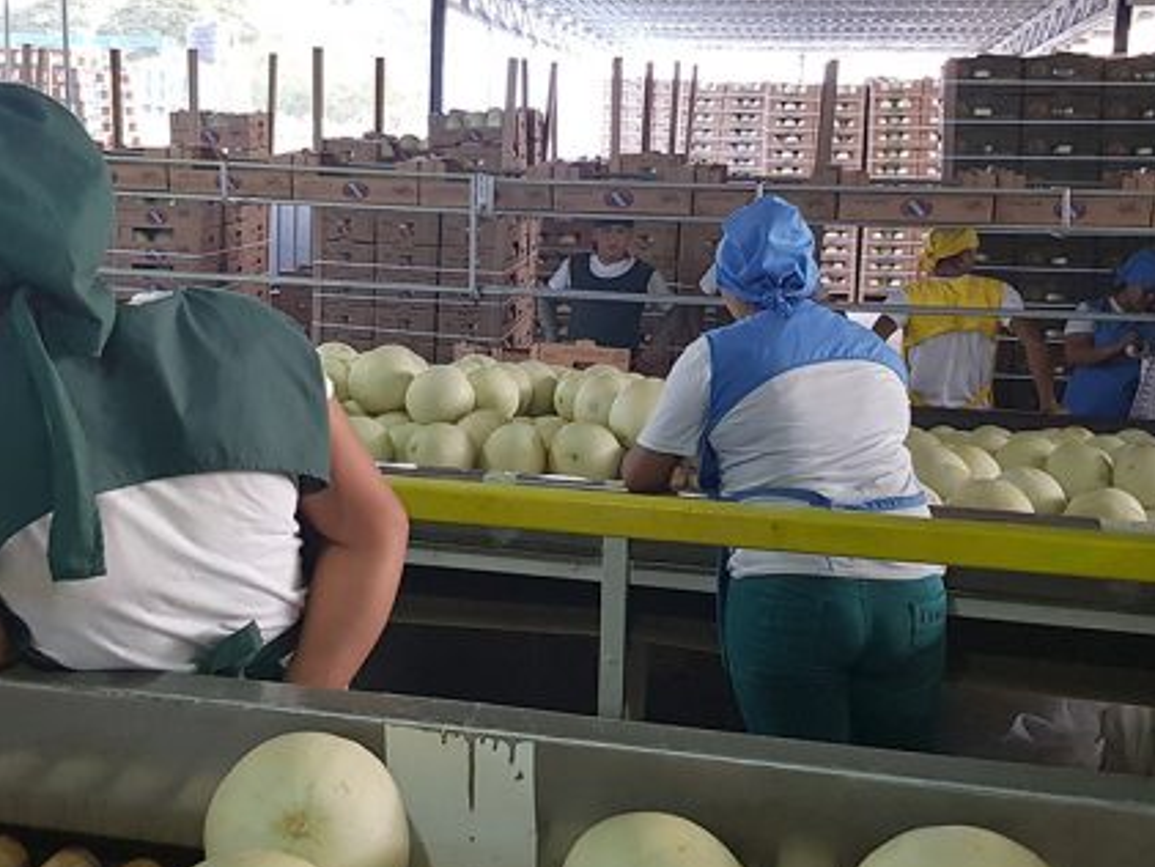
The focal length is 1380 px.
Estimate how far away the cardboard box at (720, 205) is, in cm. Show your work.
Edge pixels: (692, 199), (756, 198)
Physical size ≈ 23.0 cm
Size in the image = √((756 - 692)² + (199 - 198)²) = 64 px
Distance = focal length · physical size / size in the image = 1380 · 23.0 / 64 = 495.9 cm
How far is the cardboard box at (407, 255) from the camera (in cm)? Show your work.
Edge pixels: (375, 254), (440, 257)
Physical size ≈ 35.7 cm
Size in the image = √((440 - 375)² + (257 - 254)²) = 65 px
Distance = focal length · physical size / size in the image = 1380 · 35.7 / 65 = 757.9 cm
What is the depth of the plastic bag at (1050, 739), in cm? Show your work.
Edge pixels: (997, 736), (1104, 749)
Physical size ≈ 25.6 cm
Size in the image = √((1104 - 997)² + (749 - 736)²) = 108 px
Distance = focal length · physical size / size in the image = 1380 · 25.6 / 108 = 327.1 cm
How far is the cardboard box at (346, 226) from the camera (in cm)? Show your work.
Edge pixels: (316, 224), (377, 228)
Physical size ≈ 34.7 cm
Size in the image = √((377 - 316)² + (228 - 224)²) = 61 px
Distance = focal length · physical size / size in the image = 1380 · 34.7 / 61 = 785.0 cm
